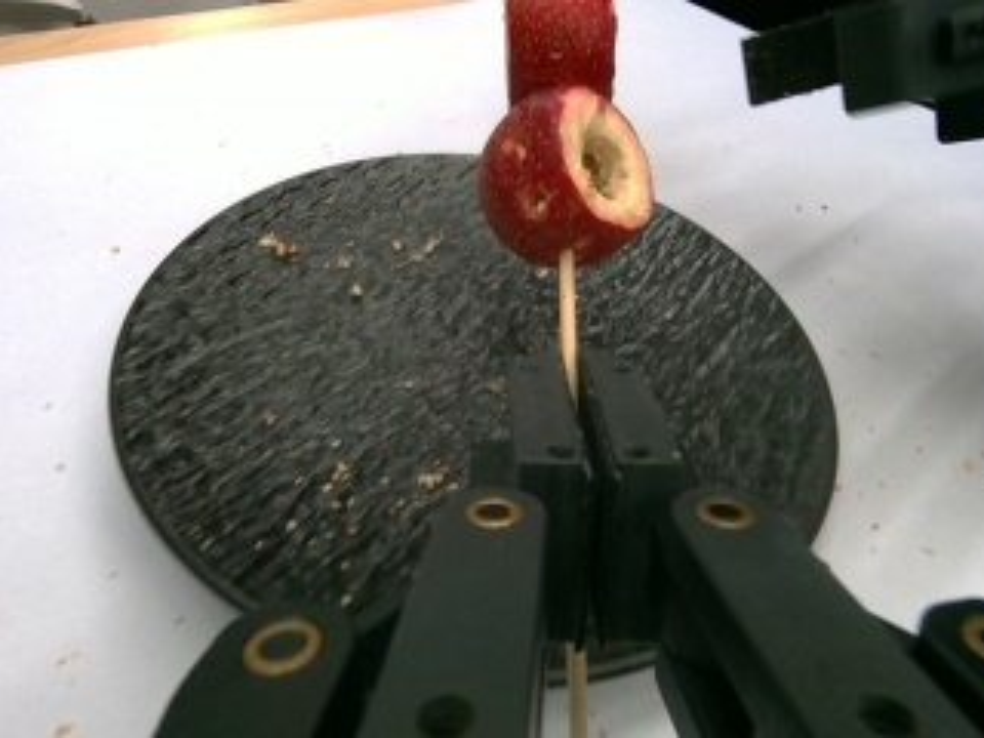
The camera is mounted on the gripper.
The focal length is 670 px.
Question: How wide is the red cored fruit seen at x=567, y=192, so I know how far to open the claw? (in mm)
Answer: 27 millimeters

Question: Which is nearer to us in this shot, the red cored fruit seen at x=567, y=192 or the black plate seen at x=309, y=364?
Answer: the red cored fruit

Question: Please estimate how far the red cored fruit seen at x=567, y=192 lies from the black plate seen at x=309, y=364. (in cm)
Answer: 12.4 centimeters

